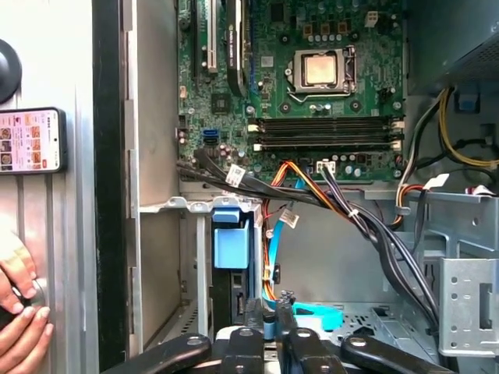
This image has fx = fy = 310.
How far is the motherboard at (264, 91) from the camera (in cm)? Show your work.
Real size ~ 24.1 cm
Edge pixels: (178, 91), (403, 91)
Size in the image = 403 - 178 = 225 px
Distance = focal length * real size / size in the image = 310 * 24.1 / 225 = 33.2 cm
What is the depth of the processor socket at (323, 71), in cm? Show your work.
Real size ~ 7.4 cm
Edge pixels: (285, 73), (355, 70)
Size in the image = sqrt((355 - 285)**2 + (73 - 70)**2) = 70 px
Distance = focal length * real size / size in the image = 310 * 7.4 / 70 = 32.8 cm
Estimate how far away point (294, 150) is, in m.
0.33
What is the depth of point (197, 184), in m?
0.35
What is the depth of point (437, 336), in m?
0.21
